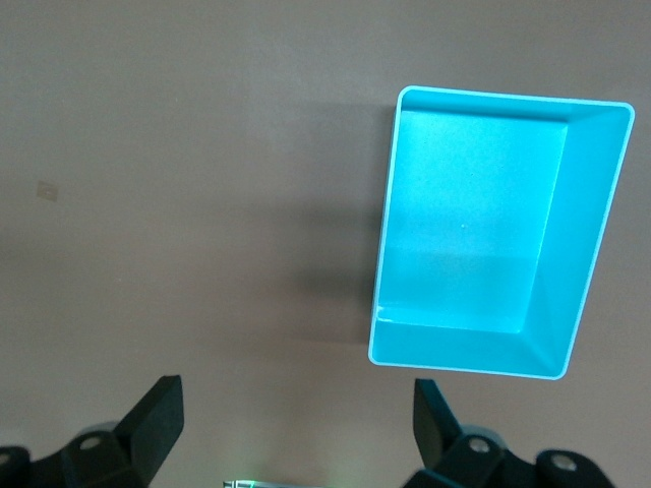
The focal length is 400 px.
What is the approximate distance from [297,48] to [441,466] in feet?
1.620

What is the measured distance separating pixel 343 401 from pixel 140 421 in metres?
0.529

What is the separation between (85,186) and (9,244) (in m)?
0.153

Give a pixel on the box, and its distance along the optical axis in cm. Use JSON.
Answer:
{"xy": [478, 245], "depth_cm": 53.3}

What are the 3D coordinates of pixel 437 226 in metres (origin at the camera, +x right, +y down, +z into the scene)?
(0.148, -0.026, 0.530)

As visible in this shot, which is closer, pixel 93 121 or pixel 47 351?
pixel 93 121

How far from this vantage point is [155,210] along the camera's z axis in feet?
1.783

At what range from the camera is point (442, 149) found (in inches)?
19.89

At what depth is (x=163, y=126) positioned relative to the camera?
1.688ft

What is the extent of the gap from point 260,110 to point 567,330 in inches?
18.20

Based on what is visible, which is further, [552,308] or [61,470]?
[552,308]

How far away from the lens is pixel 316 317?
1.878 feet

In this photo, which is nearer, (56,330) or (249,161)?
(249,161)

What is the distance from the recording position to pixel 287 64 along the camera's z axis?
490 millimetres

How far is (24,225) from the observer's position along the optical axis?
557 millimetres

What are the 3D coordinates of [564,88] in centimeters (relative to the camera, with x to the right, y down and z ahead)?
(29.2, -19.4, 48.2)

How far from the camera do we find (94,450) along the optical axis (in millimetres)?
103

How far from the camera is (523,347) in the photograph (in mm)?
529
